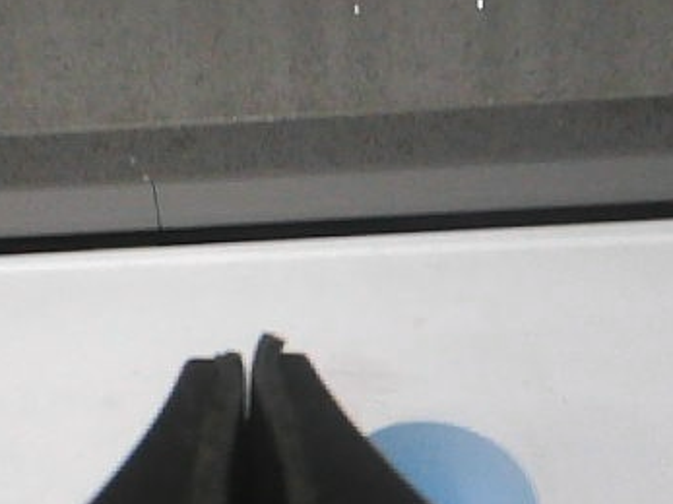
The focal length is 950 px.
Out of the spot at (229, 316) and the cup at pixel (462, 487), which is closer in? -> That's the cup at pixel (462, 487).
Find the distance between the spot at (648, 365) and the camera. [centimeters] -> It's 52.5 cm away.
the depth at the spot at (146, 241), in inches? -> 24.4 in.
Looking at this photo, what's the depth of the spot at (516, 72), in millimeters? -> Roughly 589 mm from the viewpoint.
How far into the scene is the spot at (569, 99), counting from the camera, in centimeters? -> Roughly 56.1 cm from the viewpoint.
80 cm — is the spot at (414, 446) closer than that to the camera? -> yes
